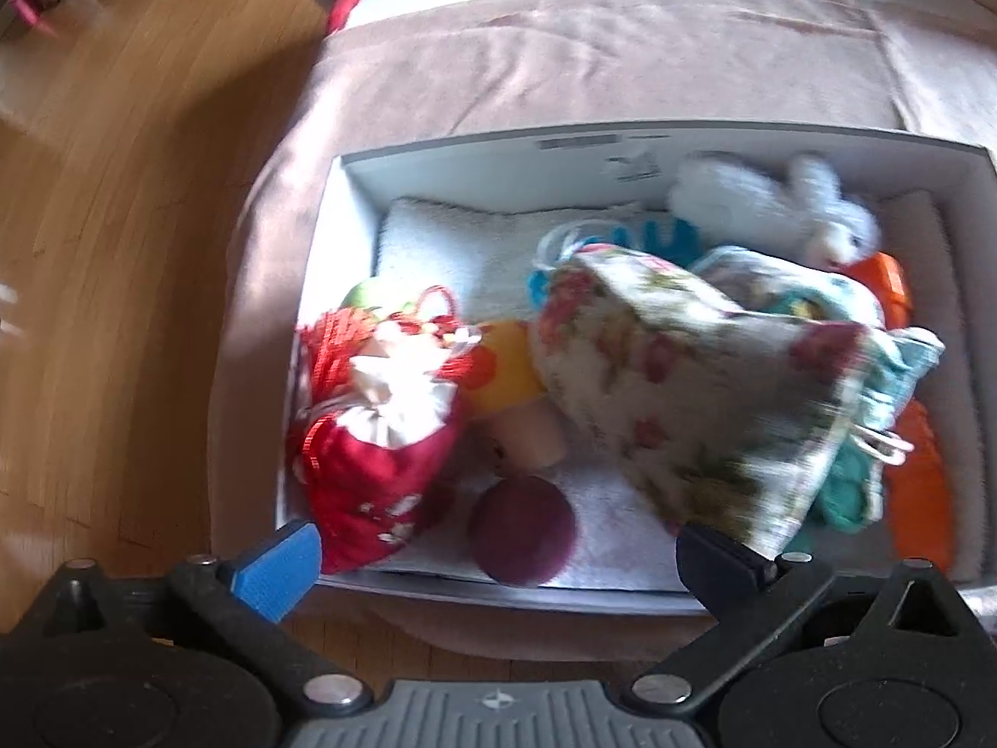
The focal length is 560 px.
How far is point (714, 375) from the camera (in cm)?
14.0
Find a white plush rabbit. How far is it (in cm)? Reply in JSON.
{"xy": [777, 207], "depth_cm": 22.3}
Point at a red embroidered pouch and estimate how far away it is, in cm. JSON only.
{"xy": [379, 470], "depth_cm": 19.4}
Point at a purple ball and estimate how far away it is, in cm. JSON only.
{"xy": [523, 530], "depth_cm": 21.8}
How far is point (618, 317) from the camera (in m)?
0.172
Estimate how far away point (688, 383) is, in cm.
14.7
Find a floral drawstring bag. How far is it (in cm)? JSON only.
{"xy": [687, 387], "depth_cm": 14.7}
